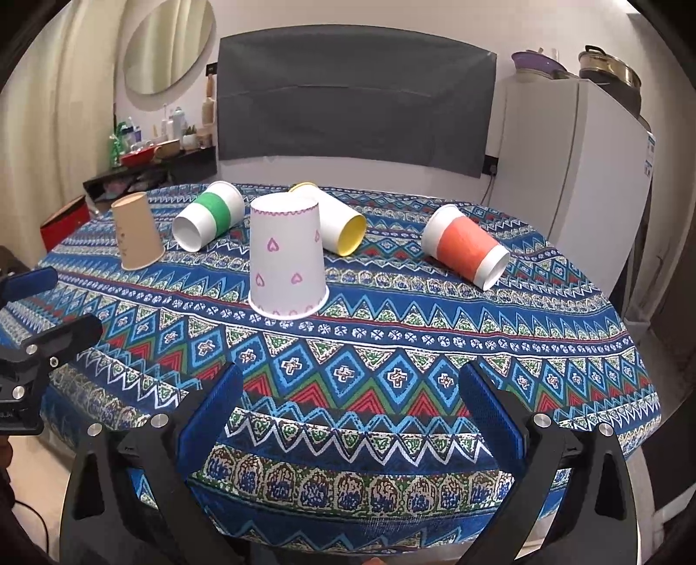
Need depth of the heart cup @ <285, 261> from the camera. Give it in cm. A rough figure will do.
around 19 centimeters
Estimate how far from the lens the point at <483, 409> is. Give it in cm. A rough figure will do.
around 8 centimeters
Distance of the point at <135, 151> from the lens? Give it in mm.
around 739 millimeters
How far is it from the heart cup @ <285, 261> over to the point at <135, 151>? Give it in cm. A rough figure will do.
around 114 centimeters
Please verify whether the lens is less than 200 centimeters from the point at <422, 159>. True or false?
true
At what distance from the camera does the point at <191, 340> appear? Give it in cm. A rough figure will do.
around 19 centimeters
